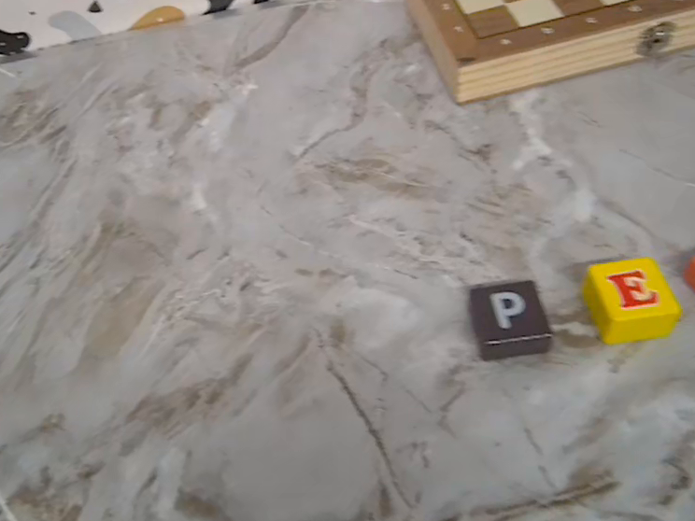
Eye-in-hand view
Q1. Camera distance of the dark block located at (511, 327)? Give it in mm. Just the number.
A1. 282

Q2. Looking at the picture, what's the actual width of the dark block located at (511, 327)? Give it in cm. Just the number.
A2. 3

